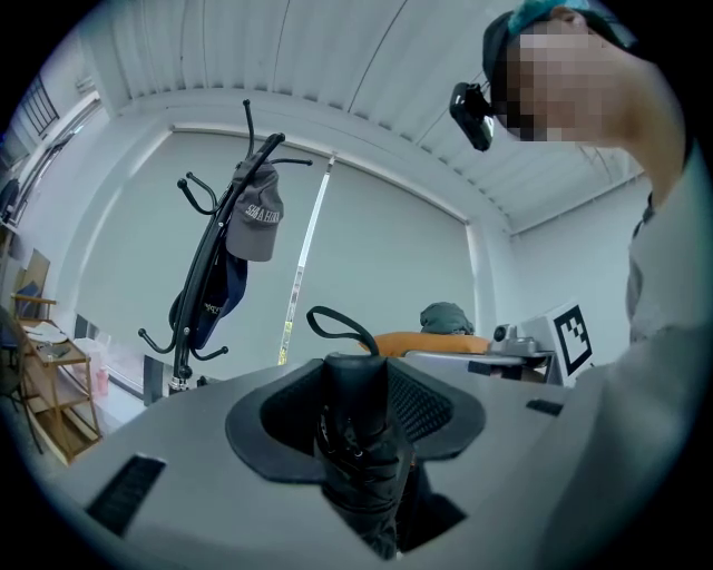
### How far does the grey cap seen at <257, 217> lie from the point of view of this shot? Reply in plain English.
From the viewpoint of this photo, the grey cap seen at <257, 217> is 32.7 cm away.

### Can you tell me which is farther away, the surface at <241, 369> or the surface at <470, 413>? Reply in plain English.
Of the surface at <241, 369> and the surface at <470, 413>, the camera is farther from the surface at <241, 369>.

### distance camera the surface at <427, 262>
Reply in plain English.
Looking through the camera, the surface at <427, 262> is about 141.8 cm away.

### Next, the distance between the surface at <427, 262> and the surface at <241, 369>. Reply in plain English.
Going straight from the surface at <427, 262> to the surface at <241, 369> covers 156.9 cm.

